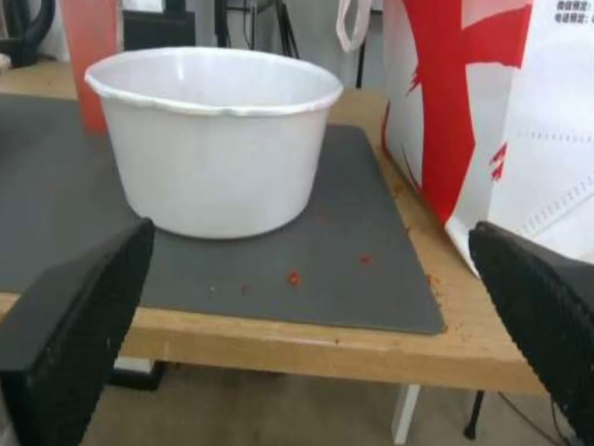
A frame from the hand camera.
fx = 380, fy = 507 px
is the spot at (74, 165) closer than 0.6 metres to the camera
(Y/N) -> Y
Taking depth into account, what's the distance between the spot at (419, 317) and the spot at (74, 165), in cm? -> about 37.4 centimetres
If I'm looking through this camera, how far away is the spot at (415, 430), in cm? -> about 129.5 centimetres
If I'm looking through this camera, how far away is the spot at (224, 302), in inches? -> about 10.5 inches
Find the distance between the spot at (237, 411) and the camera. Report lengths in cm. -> about 124.1 centimetres
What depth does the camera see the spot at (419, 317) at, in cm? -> about 27.7 centimetres
